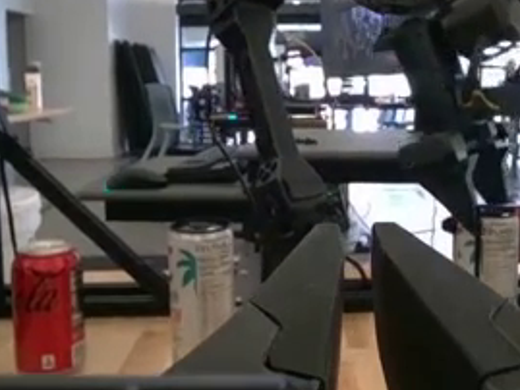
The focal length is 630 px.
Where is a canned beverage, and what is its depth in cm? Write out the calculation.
Position in the image: (47, 278)
Edges: (14, 307), (80, 305)
Apparent size = √((80 - 14)² + (307 - 305)²) = 66 px
Real size ≈ 5.9 cm
Distance = focal length · real size / apparent size = 630 · 5.9 / 66 = 56.3 cm
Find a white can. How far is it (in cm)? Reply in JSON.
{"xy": [493, 257], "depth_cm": 54.7}
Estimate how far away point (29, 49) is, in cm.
524.2
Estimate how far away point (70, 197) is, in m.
0.75
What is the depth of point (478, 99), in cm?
58.5
